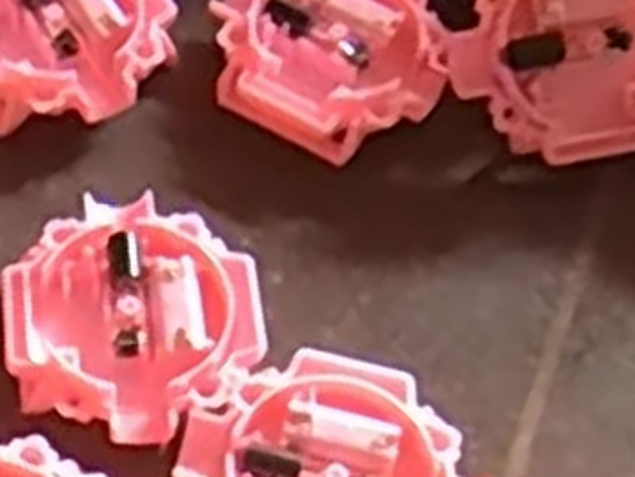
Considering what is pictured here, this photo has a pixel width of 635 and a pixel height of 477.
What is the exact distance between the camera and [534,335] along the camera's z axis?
311 millimetres

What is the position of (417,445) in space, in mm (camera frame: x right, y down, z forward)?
(19, 40, 275)

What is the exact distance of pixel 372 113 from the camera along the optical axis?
32.2cm

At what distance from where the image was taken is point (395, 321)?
30.9cm

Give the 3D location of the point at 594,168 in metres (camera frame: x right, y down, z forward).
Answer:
(0.064, -0.016, 0.337)

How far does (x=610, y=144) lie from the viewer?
330 mm

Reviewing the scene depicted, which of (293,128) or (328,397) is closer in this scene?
(328,397)

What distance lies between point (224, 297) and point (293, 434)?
3.4 cm

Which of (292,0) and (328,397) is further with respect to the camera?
(292,0)

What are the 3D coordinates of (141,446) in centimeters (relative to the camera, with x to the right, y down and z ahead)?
(-3.5, 4.1, 27.3)

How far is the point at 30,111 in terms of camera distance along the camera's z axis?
12.40 inches

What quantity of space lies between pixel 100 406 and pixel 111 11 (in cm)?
10.2

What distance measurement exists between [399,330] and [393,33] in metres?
0.07

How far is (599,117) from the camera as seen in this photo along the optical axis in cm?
32.9

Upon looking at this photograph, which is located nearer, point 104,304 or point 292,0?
point 104,304

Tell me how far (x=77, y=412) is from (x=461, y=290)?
0.305 ft

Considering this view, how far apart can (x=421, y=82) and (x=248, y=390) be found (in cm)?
9.5

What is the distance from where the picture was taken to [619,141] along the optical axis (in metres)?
0.33

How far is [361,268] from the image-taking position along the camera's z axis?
0.32 meters

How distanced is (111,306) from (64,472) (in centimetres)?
3.8

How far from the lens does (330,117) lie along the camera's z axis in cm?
32.1
